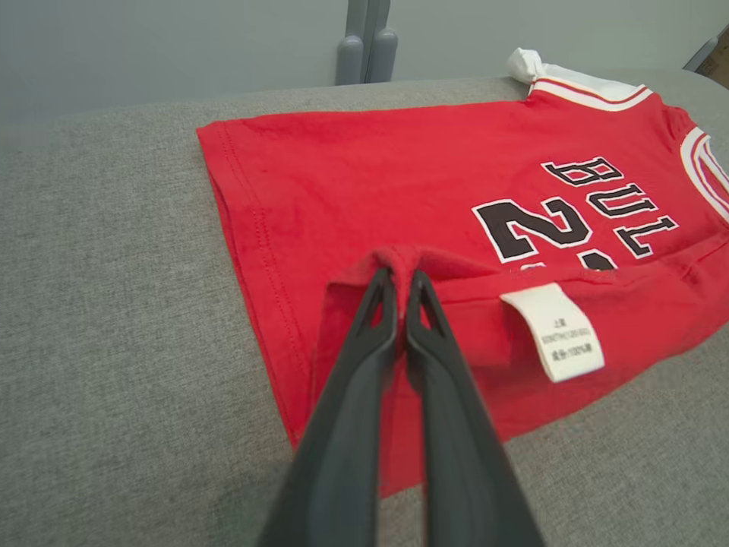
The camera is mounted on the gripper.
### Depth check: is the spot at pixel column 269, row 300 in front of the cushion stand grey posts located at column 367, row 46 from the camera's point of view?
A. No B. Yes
B

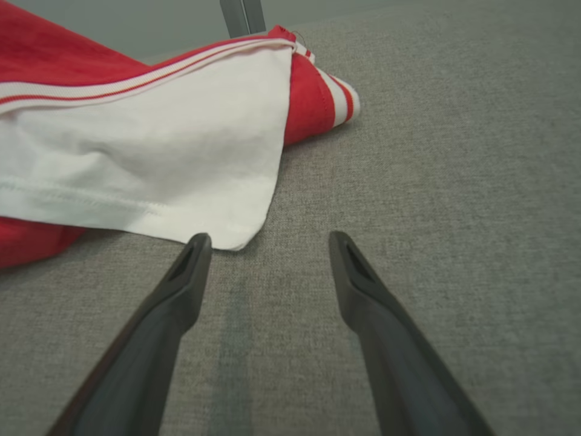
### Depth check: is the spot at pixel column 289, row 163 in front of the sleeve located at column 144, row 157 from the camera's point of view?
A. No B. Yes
A

